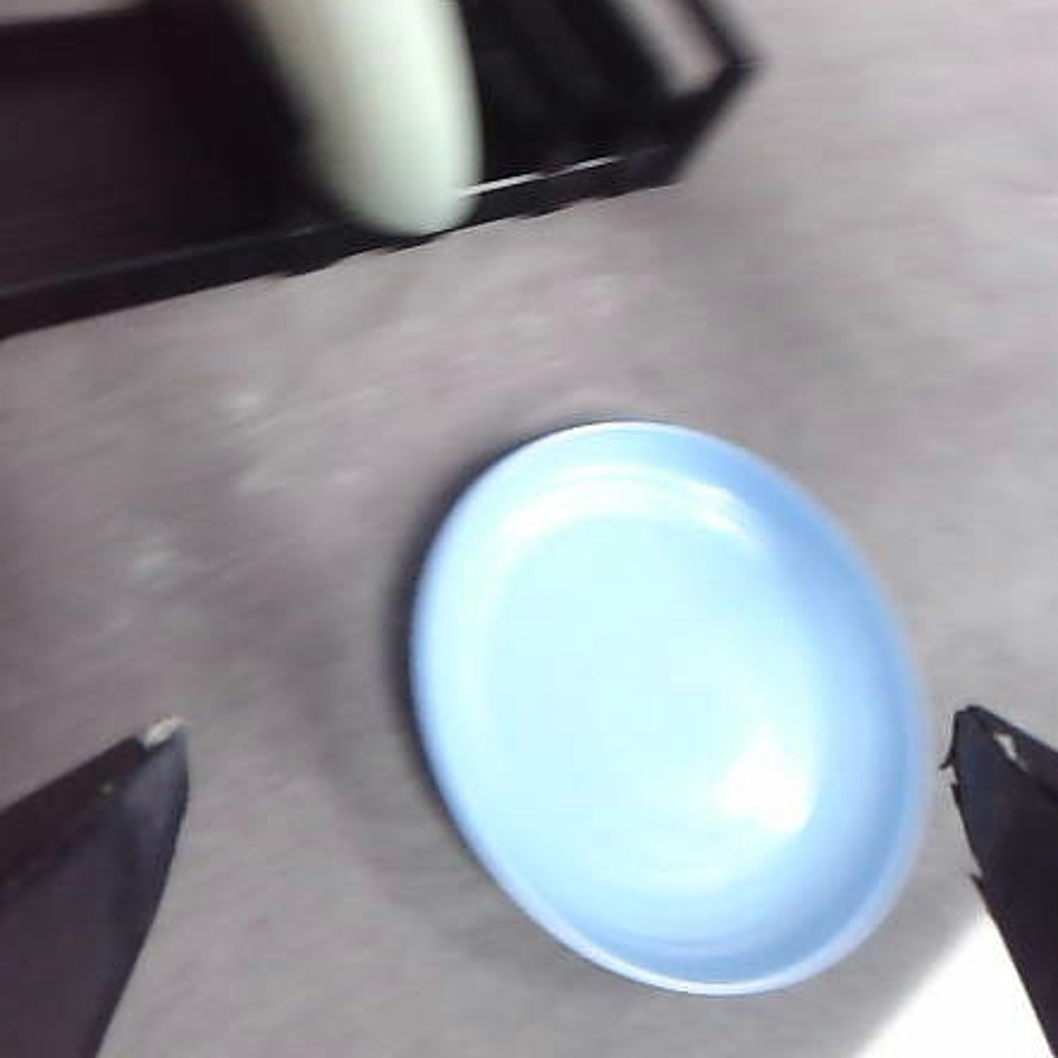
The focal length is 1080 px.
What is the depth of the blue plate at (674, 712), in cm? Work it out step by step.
Actual size ~ 19.9 cm
Edges: (535, 442), (803, 978)
Apparent size = sqrt((803 - 535)**2 + (978 - 442)**2) = 599 px
Distance from the camera = focal length * actual size / apparent size = 1080 * 19.9 / 599 = 35.9 cm
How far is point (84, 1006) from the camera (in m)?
0.102
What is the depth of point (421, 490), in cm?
39.8
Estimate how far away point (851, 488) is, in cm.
49.4
